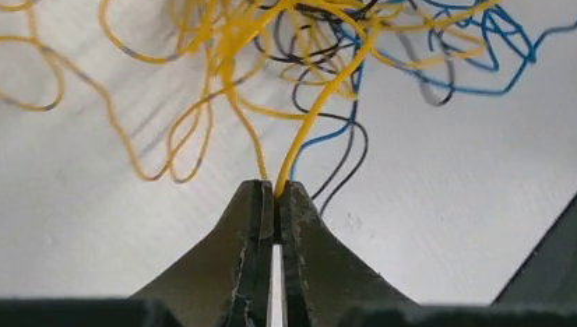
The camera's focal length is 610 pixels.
depth to the spot at pixel (x=440, y=171): 32 cm
3D dist the spot at pixel (x=275, y=45) to the spot at pixel (x=424, y=287): 16 cm
which farther the spot at pixel (x=275, y=45) or the spot at pixel (x=424, y=287): the spot at pixel (x=424, y=287)
the spot at pixel (x=418, y=153) depth estimate: 31 cm
distance from camera to the spot at pixel (x=30, y=164): 22 cm
depth to the spot at pixel (x=70, y=2): 21 cm
depth of the spot at pixel (x=485, y=222): 35 cm
